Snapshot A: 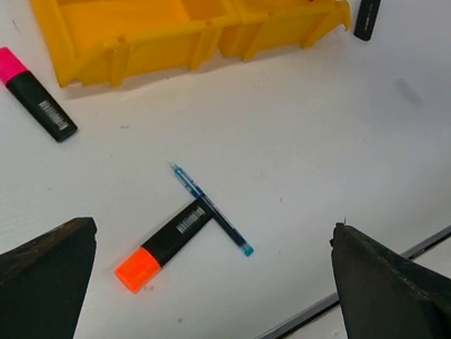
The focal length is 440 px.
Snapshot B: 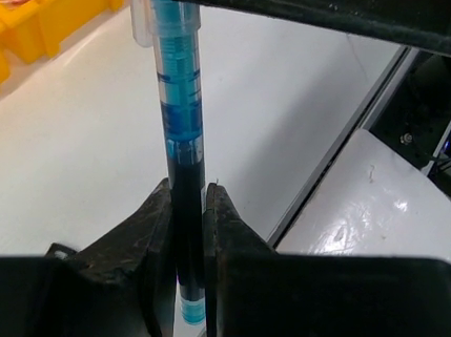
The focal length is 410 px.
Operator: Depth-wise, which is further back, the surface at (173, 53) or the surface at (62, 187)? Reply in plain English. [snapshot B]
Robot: The surface at (62, 187) sits farther back.
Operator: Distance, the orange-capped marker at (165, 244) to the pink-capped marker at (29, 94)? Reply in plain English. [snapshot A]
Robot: Looks like 18.9 cm.
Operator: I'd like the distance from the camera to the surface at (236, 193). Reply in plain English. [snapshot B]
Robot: The depth is 39.7 cm.
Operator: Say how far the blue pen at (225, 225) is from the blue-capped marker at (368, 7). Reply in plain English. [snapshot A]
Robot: It's about 37.9 cm.
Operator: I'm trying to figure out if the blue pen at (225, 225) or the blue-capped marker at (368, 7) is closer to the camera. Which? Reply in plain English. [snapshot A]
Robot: The blue pen, it seems.
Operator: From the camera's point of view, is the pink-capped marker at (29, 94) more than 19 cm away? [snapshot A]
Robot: yes
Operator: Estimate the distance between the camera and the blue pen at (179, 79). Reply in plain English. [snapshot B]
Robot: The blue pen at (179, 79) sits about 9.5 cm away.
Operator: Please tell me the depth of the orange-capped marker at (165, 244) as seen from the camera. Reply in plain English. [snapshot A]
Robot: Roughly 39.3 cm.
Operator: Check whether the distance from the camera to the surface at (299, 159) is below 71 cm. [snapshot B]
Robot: yes
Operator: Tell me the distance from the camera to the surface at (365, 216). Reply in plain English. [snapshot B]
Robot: It's roughly 41.3 cm from the lens.
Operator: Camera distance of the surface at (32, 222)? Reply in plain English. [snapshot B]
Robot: Depth: 34.6 cm.
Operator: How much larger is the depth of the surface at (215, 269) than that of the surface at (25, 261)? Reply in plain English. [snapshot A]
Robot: It's 31.0 cm deeper.
